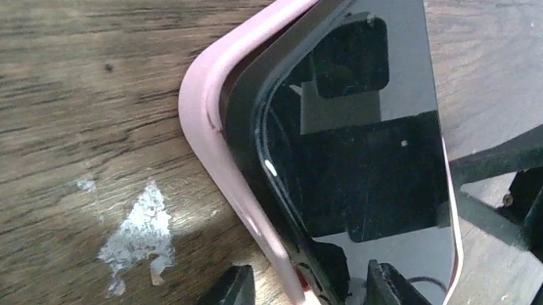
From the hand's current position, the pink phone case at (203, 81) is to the left.
